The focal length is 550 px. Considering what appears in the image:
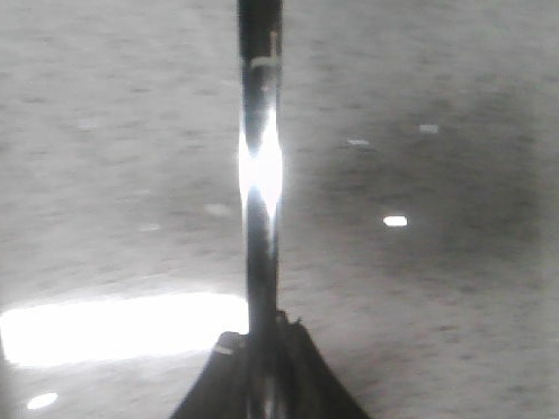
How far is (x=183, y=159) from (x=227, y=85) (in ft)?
0.108

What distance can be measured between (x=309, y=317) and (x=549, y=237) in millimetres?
96

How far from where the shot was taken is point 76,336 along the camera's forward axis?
0.712ft

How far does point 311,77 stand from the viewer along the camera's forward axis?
0.212 m

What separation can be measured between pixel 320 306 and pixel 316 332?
10 mm

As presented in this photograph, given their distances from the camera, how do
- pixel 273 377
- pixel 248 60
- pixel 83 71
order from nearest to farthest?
pixel 248 60 < pixel 273 377 < pixel 83 71

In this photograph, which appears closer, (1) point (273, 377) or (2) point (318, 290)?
(1) point (273, 377)

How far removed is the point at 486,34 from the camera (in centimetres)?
21.1

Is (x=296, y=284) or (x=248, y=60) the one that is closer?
(x=248, y=60)

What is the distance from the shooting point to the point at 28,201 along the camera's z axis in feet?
0.699

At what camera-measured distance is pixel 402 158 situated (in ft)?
0.701

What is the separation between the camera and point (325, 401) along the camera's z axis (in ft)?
0.274

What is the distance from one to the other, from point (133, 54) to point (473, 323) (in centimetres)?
16.6

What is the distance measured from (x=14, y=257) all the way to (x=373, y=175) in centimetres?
14.4

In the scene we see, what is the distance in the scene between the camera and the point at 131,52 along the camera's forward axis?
0.210m

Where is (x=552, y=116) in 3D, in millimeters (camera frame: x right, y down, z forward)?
(101, -34, 214)

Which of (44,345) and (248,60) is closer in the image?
(248,60)

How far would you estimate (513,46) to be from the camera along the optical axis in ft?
0.695

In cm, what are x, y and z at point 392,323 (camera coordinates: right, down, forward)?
(4.4, 4.5, 21.8)

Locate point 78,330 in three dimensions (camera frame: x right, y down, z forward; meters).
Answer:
(-0.080, 0.048, 0.217)

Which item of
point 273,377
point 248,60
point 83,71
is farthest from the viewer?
point 83,71

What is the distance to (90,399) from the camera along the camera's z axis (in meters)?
0.219

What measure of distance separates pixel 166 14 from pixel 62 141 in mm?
63
